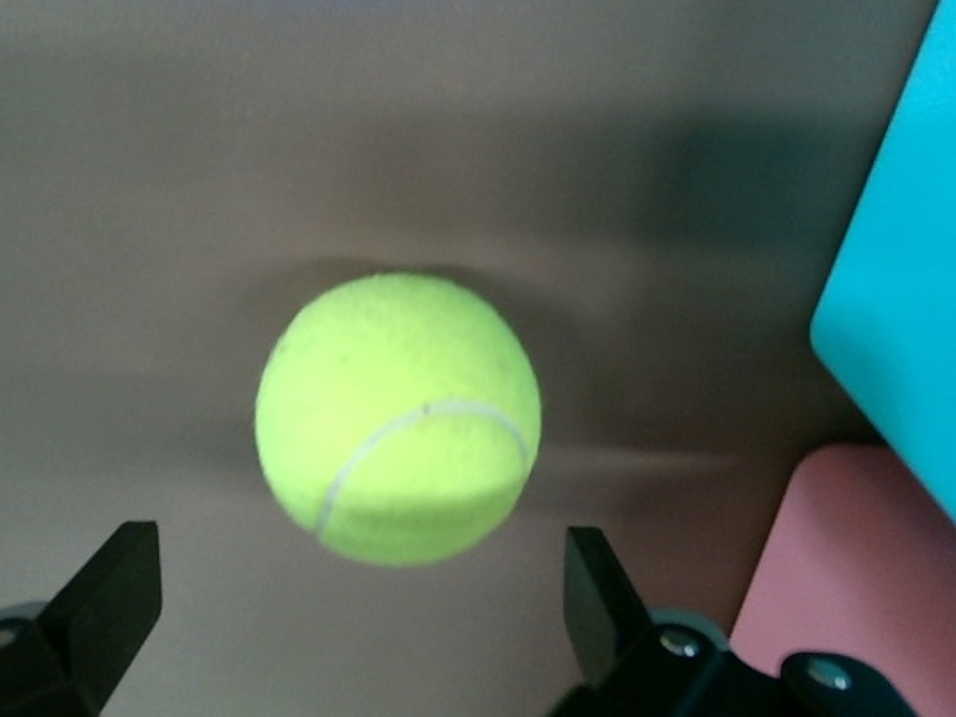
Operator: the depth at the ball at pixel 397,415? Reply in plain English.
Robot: The depth is 14.2 cm.
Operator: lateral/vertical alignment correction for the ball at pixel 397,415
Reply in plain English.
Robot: Roughly 0.7 cm to the right and 3.6 cm up.
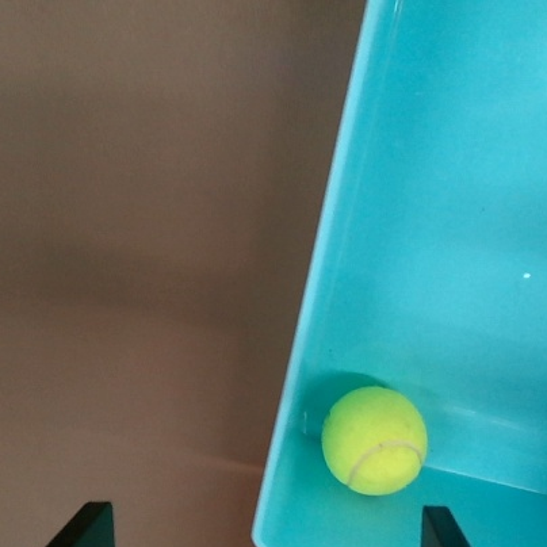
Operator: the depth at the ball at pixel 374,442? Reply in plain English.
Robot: The depth is 29.9 cm.
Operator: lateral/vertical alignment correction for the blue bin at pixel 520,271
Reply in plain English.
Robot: Roughly 13.7 cm to the right and 7.5 cm up.
